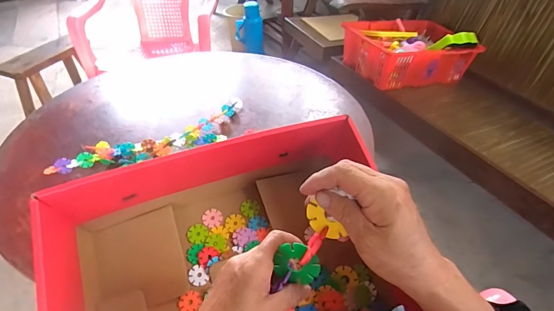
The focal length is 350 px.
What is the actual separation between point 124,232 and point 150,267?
7.1cm

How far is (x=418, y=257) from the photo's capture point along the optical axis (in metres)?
0.26

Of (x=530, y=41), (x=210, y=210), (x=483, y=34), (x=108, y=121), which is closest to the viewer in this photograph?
(x=210, y=210)

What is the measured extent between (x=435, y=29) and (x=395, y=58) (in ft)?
1.20

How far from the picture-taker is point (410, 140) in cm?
143.0

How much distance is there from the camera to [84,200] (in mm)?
420

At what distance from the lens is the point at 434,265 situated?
0.26 meters

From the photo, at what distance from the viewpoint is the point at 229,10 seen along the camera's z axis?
194.5 centimetres

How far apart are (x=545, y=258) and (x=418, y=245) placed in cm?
109.4

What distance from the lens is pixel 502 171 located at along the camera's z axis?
95.7 cm

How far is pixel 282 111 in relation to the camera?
0.86 m

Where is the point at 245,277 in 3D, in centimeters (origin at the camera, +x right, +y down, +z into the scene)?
(-2.6, 10.2, 29.5)

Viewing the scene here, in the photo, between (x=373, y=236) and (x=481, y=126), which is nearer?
(x=373, y=236)

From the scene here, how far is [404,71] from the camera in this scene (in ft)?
4.06

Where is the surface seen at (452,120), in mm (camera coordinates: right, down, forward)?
(566, -115, 1142)

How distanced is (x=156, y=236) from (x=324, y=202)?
34.1 cm

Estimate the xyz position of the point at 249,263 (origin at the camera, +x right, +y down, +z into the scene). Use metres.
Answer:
(-0.024, 0.093, 0.303)

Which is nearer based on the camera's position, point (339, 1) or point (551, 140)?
point (551, 140)

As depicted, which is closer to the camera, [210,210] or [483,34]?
[210,210]

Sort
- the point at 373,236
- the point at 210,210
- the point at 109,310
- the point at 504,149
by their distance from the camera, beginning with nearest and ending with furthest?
the point at 373,236, the point at 109,310, the point at 210,210, the point at 504,149

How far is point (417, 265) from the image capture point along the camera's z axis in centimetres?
25.8

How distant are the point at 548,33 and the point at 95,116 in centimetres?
139.0

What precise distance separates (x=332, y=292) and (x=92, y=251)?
14.22 inches
